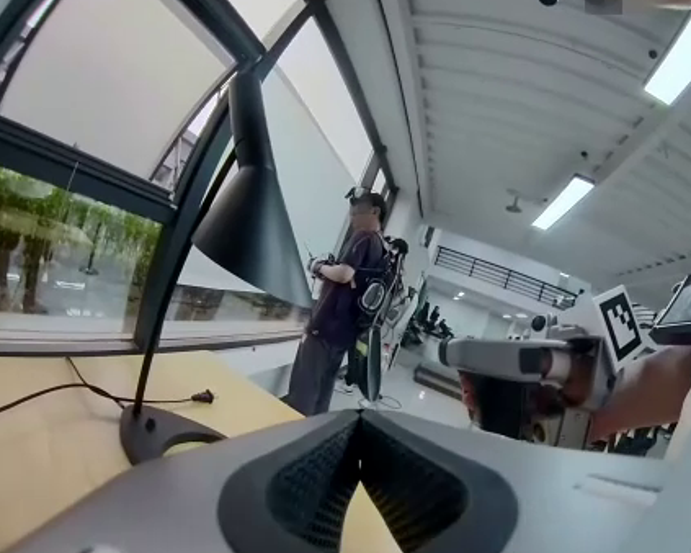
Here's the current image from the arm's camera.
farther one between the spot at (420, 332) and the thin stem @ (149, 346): spot at (420, 332)
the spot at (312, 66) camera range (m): 1.35
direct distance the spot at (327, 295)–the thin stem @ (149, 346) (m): 1.08
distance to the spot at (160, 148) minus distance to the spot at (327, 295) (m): -0.44
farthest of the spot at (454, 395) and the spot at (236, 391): spot at (454, 395)
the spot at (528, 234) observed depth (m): 3.36
